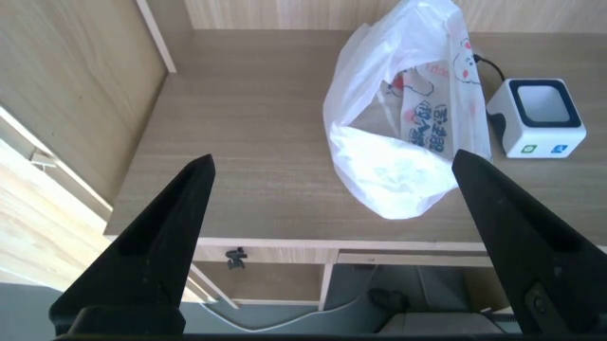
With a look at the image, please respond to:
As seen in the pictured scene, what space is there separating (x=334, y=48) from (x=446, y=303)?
89.1cm

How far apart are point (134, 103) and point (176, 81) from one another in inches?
3.82

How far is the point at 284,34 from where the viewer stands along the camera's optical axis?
65.2 cm

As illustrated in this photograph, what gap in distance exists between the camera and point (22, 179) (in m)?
0.379

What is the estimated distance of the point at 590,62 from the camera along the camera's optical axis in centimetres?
60.9

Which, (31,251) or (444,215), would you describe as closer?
(444,215)

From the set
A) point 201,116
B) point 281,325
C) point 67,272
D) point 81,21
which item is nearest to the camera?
point 81,21

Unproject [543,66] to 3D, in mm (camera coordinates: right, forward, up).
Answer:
(466, 601, 217)

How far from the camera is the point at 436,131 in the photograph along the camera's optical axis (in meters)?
0.501

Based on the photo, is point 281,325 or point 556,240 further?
point 281,325

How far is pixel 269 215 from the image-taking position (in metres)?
0.424

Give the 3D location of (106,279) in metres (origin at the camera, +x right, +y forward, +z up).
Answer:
(-0.046, 0.073, -0.024)

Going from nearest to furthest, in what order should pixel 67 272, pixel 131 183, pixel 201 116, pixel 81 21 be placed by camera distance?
pixel 81 21 → pixel 131 183 → pixel 201 116 → pixel 67 272

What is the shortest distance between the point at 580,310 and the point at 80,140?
0.489 m

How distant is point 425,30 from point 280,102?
0.857 ft

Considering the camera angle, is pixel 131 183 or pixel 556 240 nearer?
pixel 556 240

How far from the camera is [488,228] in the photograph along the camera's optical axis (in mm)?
104

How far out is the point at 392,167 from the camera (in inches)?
13.49

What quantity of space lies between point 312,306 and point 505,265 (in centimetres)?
100.5

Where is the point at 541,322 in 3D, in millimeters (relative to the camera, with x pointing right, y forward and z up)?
(62, 82, -38)

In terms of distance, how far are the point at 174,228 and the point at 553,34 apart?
2.823 feet

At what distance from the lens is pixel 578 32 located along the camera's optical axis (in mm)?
660

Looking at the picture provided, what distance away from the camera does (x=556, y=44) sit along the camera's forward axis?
0.637m
